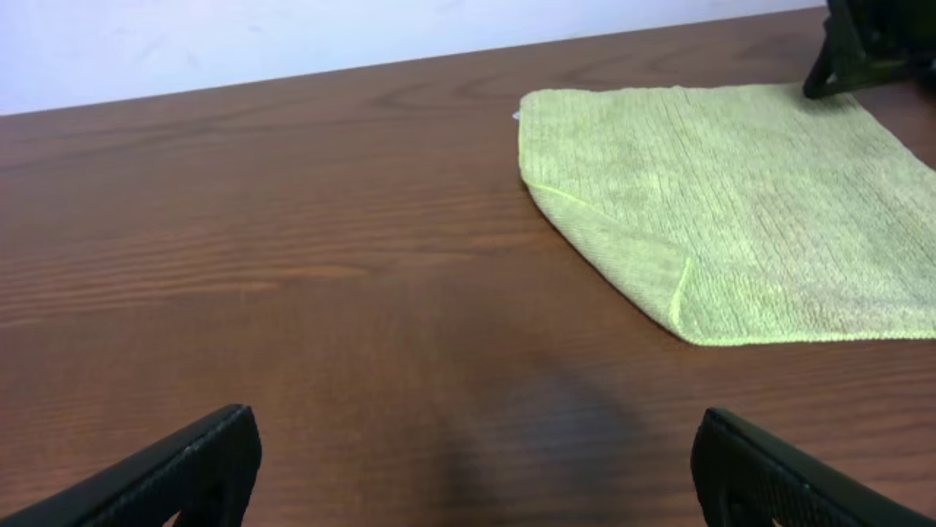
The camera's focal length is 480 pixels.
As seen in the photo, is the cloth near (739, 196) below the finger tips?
No.
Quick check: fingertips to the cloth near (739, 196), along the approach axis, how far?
261 mm ahead.
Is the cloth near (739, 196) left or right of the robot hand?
For the cloth near (739, 196), it's right.
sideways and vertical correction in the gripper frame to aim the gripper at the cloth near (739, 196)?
Shift 195 mm to the right and 35 mm down.
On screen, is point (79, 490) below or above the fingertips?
In the picture, point (79, 490) is below the fingertips.
